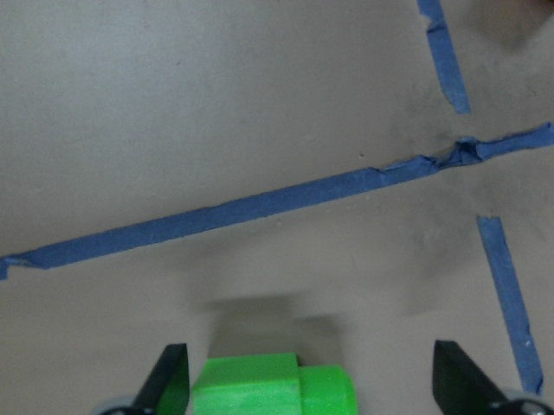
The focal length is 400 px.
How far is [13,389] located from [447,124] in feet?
0.724

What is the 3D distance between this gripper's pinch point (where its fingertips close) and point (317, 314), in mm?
18

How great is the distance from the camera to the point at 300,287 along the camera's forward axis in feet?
0.570

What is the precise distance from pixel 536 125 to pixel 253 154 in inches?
4.91

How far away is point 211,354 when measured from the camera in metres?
0.173

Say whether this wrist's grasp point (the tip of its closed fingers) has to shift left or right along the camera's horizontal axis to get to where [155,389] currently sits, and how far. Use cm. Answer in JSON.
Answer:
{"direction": "left", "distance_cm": 4.7}

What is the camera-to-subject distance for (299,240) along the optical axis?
175 millimetres

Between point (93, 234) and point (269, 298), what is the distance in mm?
82

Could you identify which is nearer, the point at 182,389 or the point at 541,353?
the point at 182,389

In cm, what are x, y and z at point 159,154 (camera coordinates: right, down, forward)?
(-5.2, -2.3, 17.7)

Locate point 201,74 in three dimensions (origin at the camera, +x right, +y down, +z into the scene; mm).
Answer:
(-34, -59, 178)

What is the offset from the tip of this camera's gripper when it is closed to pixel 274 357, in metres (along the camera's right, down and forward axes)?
(-0.013, 0.004, 0.004)

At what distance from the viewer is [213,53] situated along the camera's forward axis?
0.179 meters

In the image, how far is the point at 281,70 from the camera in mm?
178

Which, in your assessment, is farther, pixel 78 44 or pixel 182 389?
pixel 78 44

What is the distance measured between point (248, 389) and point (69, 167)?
12.1 cm

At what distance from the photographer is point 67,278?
0.572 feet

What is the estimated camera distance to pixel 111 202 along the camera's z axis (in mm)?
176

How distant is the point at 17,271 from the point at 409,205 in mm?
173

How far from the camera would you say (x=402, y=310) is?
173 millimetres

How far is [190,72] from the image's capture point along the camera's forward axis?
0.585ft

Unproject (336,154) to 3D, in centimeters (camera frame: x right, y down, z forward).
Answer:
(2.5, -2.3, 17.6)

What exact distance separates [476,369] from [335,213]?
0.259 ft

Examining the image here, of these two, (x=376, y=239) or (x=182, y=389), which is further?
(x=376, y=239)

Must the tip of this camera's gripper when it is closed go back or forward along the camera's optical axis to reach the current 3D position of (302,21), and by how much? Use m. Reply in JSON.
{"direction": "forward", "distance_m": 0.019}
